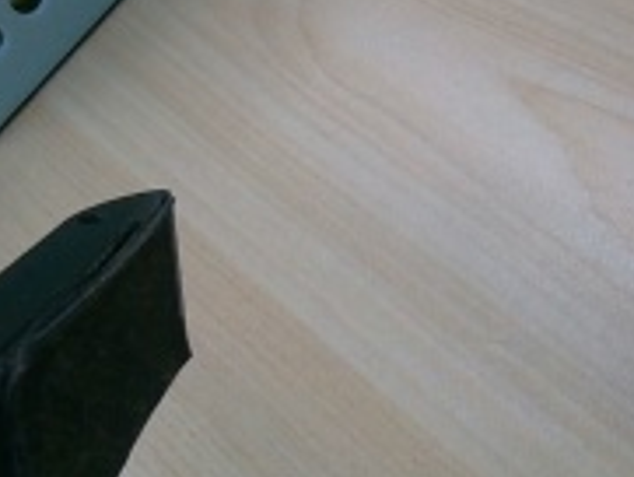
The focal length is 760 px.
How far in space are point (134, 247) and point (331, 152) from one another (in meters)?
0.097

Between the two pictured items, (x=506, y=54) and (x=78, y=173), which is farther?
(x=78, y=173)

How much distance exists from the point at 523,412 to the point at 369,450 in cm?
3.1

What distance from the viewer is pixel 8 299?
0.247 ft

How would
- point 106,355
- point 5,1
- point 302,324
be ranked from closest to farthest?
point 106,355 → point 302,324 → point 5,1

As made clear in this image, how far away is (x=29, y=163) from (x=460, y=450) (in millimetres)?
143

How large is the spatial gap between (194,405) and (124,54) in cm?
10.5

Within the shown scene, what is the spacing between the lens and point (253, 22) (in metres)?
0.203

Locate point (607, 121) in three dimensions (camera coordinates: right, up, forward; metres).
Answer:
(0.061, 0.024, 0.151)

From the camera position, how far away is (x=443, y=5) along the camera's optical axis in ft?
0.588

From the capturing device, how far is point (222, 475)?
160 millimetres

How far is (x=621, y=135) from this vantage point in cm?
14.8

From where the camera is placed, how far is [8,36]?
21.2cm

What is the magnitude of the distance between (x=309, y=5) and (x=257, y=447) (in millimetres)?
110

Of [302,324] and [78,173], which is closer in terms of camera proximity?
[302,324]

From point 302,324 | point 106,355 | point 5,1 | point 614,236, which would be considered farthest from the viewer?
point 5,1

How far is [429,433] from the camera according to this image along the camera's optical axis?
145 mm

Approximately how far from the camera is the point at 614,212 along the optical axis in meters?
0.144

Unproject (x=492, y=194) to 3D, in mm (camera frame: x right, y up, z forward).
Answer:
(37, 9, 156)

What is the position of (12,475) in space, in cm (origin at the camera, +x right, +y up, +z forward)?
(-2.5, -1.9, 6.8)

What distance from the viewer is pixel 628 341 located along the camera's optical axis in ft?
0.441

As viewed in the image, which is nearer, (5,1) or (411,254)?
(411,254)
